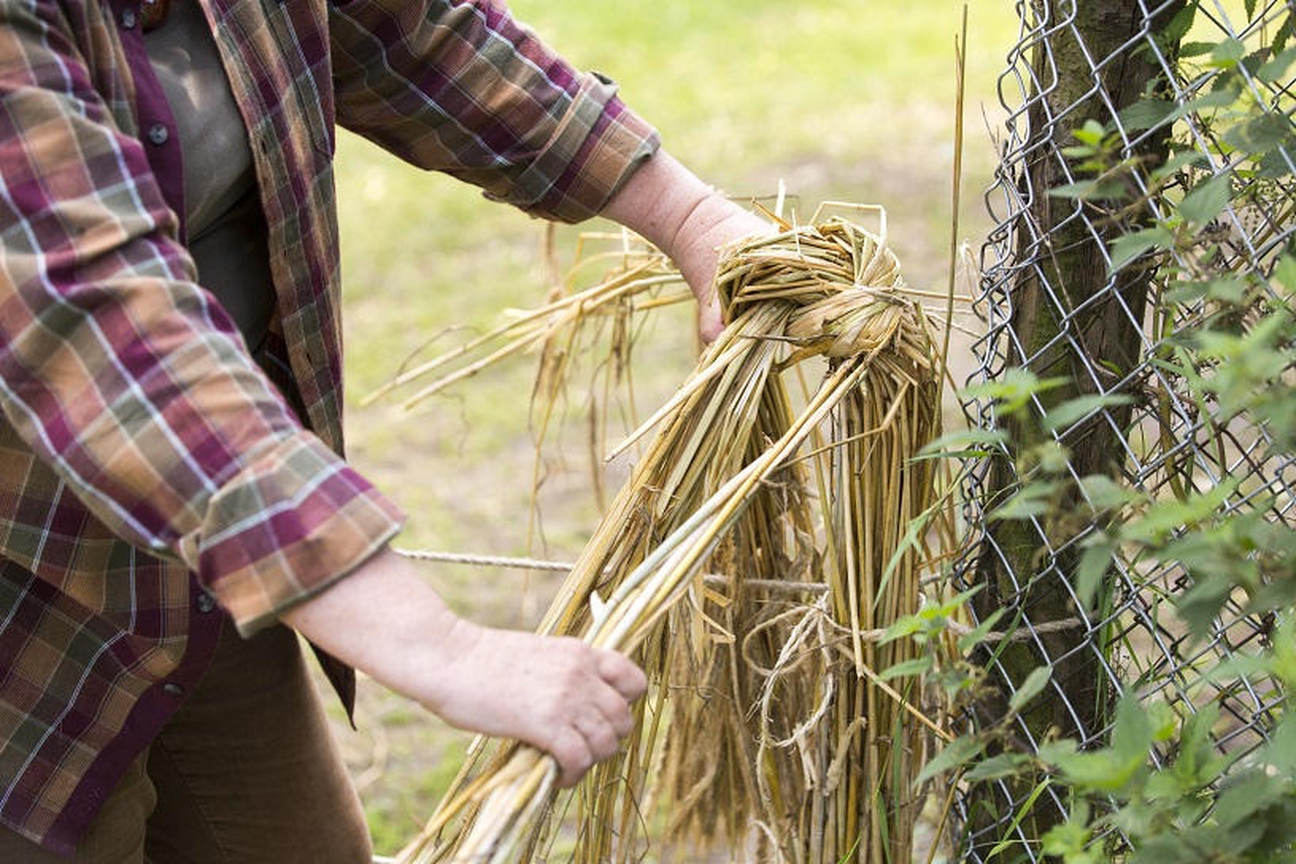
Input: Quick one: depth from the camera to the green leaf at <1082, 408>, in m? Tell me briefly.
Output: Close to 1.40 m.
